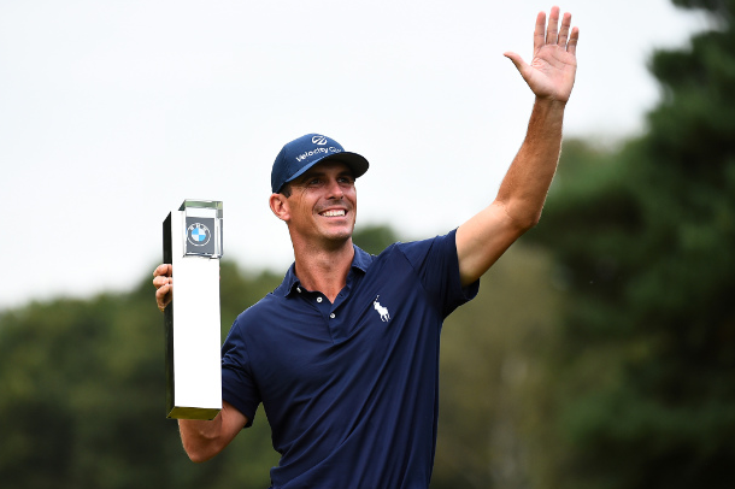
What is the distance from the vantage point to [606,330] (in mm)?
66652

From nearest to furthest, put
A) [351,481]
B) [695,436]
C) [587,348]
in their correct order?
[351,481], [695,436], [587,348]

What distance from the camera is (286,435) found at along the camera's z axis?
446 inches

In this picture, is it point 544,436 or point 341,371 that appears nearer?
point 341,371

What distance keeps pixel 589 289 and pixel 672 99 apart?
11.1m

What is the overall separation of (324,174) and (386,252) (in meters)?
0.51

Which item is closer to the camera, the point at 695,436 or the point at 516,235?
the point at 516,235

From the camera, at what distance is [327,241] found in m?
11.9

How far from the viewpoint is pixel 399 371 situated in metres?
11.1

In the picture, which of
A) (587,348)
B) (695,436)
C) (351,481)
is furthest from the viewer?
(587,348)

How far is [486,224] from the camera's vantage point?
11.0 m

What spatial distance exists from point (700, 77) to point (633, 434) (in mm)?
10872

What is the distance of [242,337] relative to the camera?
38.7 feet

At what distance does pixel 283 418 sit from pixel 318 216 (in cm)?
112

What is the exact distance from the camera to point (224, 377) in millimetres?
11679

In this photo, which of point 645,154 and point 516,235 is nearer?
point 516,235

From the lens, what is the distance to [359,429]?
35.4 ft

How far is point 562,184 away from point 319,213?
5938 cm

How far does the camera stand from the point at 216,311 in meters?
10.4

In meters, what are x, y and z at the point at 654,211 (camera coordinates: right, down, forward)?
(7.56, -0.87, 61.49)

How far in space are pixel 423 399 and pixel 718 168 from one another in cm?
5025

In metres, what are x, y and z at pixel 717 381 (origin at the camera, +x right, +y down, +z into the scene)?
(8.73, 3.41, 58.32)

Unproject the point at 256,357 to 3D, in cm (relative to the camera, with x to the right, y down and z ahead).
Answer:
(-55, 56, 1157)
